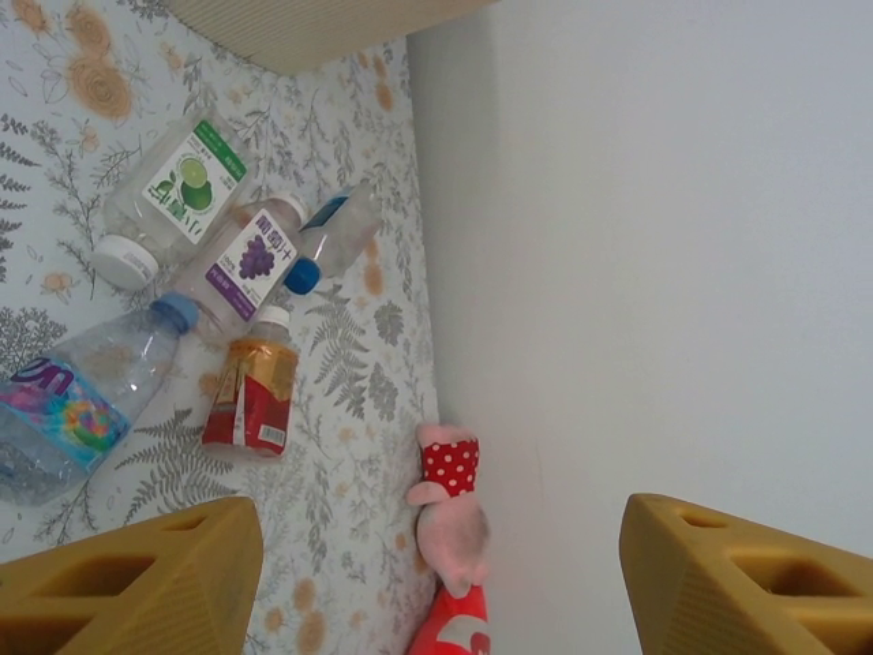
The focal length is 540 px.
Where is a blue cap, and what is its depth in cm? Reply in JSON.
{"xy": [304, 273], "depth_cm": 50.8}
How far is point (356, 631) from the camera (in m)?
0.571
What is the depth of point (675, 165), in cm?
66.3
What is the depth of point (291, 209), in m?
0.498
